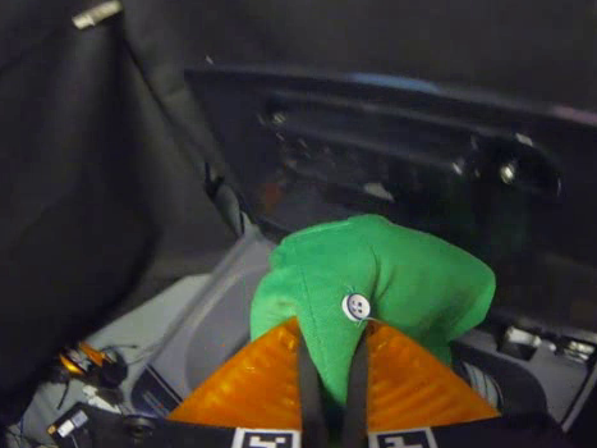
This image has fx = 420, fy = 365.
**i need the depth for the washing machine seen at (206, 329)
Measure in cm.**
40.8cm

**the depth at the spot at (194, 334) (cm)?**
40.8cm

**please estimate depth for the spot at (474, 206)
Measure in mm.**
195mm

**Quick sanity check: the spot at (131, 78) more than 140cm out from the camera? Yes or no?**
no

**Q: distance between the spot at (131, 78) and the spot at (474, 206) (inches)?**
37.2in

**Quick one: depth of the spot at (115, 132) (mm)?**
940mm

